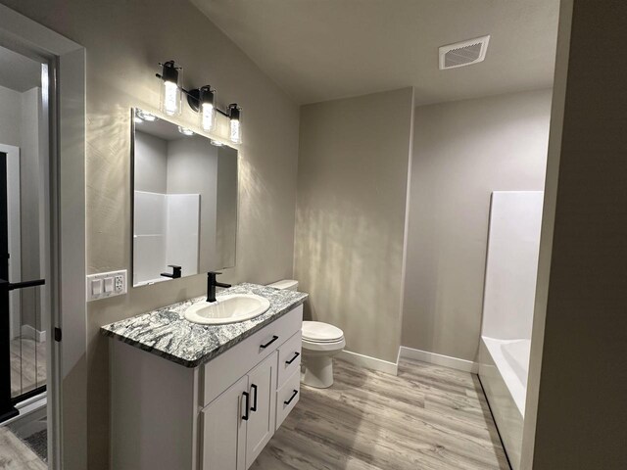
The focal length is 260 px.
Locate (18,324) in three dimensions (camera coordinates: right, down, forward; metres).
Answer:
(-2.90, 0.88, 2.58)

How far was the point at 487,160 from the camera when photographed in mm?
2418

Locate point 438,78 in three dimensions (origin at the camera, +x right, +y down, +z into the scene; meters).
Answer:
(1.03, -1.29, 2.16)

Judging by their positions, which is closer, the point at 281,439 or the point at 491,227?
the point at 281,439

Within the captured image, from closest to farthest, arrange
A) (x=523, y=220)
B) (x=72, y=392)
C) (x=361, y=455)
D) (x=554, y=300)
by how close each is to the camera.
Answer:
(x=554, y=300), (x=72, y=392), (x=361, y=455), (x=523, y=220)

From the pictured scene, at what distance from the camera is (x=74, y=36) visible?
3.40 feet

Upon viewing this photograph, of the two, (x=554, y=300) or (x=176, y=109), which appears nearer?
(x=554, y=300)

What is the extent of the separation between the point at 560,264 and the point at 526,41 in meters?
1.70

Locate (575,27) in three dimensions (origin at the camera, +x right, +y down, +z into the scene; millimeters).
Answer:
(797, -630, 797)

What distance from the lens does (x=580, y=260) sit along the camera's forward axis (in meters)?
0.82

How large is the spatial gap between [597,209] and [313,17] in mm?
1704

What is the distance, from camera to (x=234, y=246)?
196 cm

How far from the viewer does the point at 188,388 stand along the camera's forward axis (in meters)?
0.99

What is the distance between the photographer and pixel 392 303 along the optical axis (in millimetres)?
2424

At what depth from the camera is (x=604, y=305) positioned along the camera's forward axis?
81 cm

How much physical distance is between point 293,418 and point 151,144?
1959mm

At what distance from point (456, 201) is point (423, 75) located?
116 cm

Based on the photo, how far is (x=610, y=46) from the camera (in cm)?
77

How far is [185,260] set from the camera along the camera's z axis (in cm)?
159

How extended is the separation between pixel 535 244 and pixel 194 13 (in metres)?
3.00

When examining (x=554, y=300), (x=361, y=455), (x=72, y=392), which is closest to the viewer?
(x=554, y=300)

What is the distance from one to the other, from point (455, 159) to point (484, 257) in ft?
3.19

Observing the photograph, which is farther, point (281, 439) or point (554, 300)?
point (281, 439)
